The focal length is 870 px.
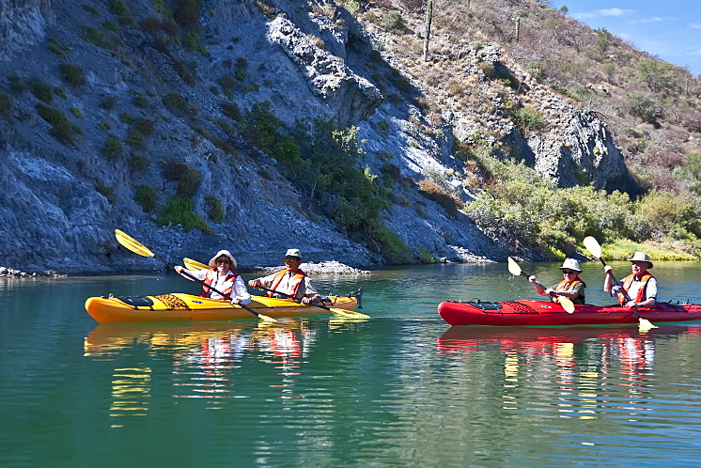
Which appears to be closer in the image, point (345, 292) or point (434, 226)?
point (345, 292)

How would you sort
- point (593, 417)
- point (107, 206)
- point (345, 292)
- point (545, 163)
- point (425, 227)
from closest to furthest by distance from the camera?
1. point (593, 417)
2. point (345, 292)
3. point (107, 206)
4. point (425, 227)
5. point (545, 163)

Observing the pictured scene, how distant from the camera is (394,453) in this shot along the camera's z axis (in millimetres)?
8206

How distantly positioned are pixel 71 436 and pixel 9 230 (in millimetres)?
19036

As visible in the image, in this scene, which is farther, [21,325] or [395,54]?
[395,54]

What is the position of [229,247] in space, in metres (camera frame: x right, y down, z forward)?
(-4.33, 0.49, 31.44)

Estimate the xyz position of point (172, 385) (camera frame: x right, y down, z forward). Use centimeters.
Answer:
(-231, 197, 1134)

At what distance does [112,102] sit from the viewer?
110 feet

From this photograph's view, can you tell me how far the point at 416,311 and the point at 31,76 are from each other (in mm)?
19086

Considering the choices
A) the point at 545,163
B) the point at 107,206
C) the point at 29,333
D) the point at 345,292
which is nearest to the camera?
the point at 29,333

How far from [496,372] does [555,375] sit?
0.86 meters

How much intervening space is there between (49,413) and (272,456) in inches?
119

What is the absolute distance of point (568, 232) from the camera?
46537 mm

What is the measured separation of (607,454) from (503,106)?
4956cm

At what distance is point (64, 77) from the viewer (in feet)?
109

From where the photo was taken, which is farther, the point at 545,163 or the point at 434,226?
the point at 545,163

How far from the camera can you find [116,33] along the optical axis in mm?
37682

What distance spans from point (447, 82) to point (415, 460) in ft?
164

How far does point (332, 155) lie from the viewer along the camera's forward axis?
39254mm

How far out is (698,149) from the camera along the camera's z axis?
7379 centimetres

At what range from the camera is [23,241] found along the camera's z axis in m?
26.2

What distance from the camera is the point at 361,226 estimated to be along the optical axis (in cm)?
3668

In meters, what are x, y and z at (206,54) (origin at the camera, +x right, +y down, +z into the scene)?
(-6.81, -8.46, 41.72)
